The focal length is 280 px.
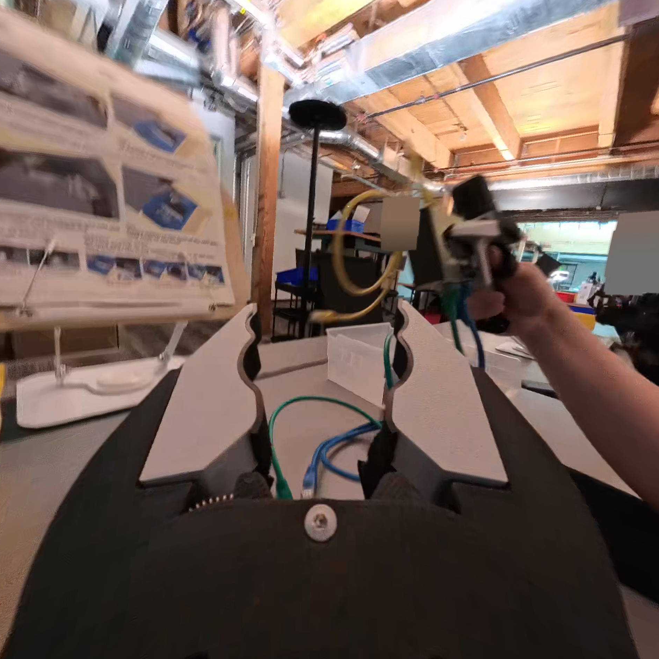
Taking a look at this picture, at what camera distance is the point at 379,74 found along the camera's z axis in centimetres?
248.4

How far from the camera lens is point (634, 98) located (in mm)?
3640

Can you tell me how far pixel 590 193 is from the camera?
4844 mm

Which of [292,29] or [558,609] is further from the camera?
[292,29]

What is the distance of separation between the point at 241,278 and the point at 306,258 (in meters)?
1.714

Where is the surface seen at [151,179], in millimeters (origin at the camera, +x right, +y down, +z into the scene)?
(-252, -212, 395)

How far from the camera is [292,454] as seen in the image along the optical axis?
335 mm

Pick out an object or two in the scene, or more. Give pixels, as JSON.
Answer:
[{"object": "green cord", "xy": [283, 488]}]

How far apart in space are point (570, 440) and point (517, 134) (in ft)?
20.894

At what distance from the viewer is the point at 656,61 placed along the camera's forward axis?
3.057m

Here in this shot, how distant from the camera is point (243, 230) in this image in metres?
4.734

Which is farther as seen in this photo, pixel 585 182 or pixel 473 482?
pixel 585 182

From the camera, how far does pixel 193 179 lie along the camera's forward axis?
438mm

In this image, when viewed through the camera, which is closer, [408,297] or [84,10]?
[84,10]

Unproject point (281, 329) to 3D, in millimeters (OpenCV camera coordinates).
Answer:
(-641, -1, 3698)

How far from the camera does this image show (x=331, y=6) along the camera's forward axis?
2179 mm

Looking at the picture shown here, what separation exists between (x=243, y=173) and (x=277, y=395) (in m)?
4.996

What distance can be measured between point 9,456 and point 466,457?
422 mm
